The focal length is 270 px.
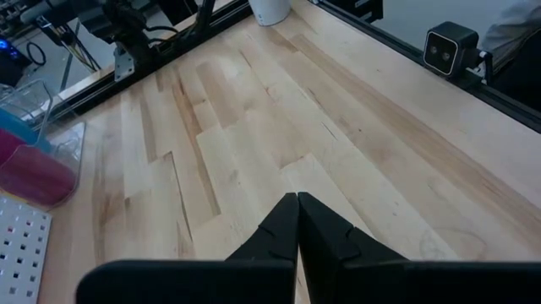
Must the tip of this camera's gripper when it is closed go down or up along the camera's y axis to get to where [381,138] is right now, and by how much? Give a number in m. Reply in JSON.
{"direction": "up", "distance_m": 0.037}

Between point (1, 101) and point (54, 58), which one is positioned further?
point (54, 58)

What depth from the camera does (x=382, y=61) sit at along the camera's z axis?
38.8 centimetres

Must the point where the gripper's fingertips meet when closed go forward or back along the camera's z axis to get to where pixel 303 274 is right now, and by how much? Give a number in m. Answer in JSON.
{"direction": "forward", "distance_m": 0.147}

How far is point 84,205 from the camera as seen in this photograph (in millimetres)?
422

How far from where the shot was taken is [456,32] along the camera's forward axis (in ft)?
0.971

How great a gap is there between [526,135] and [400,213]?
14.4cm

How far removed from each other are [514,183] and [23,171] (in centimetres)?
58.6

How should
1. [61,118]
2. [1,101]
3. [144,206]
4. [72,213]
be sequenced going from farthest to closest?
[61,118] → [1,101] → [72,213] → [144,206]

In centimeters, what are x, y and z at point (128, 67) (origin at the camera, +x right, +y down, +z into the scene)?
(-32.7, -19.8, 61.4)

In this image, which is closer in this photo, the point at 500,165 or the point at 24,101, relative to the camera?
the point at 500,165

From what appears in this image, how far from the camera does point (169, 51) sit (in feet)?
1.987

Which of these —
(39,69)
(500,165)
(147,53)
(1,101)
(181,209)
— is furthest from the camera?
(39,69)

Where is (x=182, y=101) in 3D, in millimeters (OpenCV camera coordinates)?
(-166, -97, 501)

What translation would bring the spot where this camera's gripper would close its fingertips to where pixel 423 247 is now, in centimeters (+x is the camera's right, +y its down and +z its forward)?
(12.1, 6.1, 12.6)

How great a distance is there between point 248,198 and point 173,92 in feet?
1.027

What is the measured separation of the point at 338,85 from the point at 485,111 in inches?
6.90

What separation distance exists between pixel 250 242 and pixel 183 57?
0.619 m

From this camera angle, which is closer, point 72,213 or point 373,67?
point 373,67

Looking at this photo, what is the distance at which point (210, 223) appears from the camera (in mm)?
325

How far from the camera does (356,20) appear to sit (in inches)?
18.44

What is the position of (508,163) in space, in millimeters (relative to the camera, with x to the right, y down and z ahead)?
(219, 8, 251)

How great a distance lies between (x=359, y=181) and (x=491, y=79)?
0.620 ft

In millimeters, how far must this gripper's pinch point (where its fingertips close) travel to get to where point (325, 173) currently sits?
208

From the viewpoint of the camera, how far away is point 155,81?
583 mm

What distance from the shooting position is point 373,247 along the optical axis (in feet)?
0.208

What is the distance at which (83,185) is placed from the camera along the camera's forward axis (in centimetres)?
45.3
